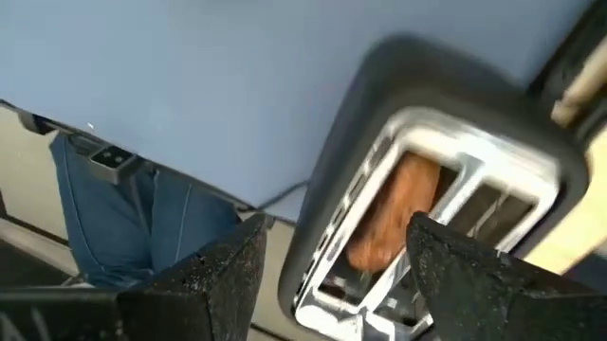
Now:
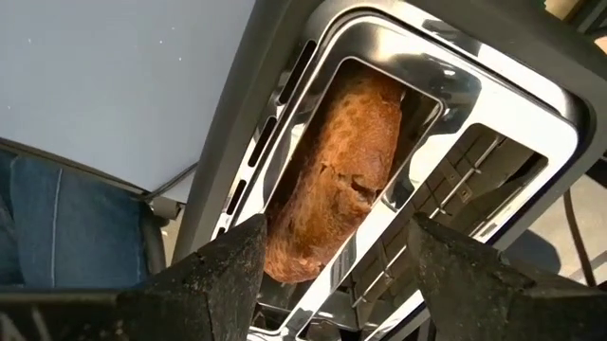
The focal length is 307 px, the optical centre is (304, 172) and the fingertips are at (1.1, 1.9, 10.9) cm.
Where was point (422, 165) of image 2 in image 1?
[449, 209]
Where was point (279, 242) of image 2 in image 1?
[365, 242]
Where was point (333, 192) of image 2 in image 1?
[398, 215]
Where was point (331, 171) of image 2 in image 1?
[398, 203]
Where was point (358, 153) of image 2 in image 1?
[413, 195]
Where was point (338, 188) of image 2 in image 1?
[401, 213]
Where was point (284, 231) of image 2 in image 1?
[369, 236]
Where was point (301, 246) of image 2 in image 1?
[379, 246]
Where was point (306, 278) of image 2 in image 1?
[381, 267]
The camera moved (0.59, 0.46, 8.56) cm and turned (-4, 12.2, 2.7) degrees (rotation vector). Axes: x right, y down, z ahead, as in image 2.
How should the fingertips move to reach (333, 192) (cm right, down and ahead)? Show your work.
Same point in image 1: (398, 215)
Lens distortion: small
With the camera's turn undone = (398, 215) rotated by (4, -12.2, -2.7) degrees = (331, 189)
Disparity in y = 189 - 192 = -3 px, too small to triangulate
Depth ≈ 10.4 cm
Right of the camera = (x - centre x) × depth / focal length = (333 - 304) × 10.4 / 307 = 1.0 cm
Down from the camera = (y - centre y) × depth / focal length = (192 - 172) × 10.4 / 307 = 0.7 cm
From the fingertips = (right, down, depth) - fingertips = (1.0, 0.7, 10.4) - (1.1, 1.9, 10.9) = (-0.1, -1.2, -0.5) cm
Between the fingers? maybe
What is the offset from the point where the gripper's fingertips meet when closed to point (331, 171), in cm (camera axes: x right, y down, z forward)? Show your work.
Same point in image 1: (398, 203)
Lens distortion: small
With the camera's turn undone = (398, 203) rotated by (4, -12.2, -2.7) degrees = (330, 178)
Disparity in y = 178 - 171 = 7 px, too small to triangulate
Depth ≈ 10.3 cm
Right of the camera = (x - centre x) × depth / focal length = (331 - 304) × 10.3 / 307 = 0.9 cm
Down from the camera = (y - centre y) × depth / focal length = (171 - 172) × 10.3 / 307 = 0.0 cm
From the fingertips = (right, down, depth) - fingertips = (0.9, 0.0, 10.3) - (1.1, 1.9, 10.9) = (-0.2, -1.9, -0.6) cm
Between the fingers? no
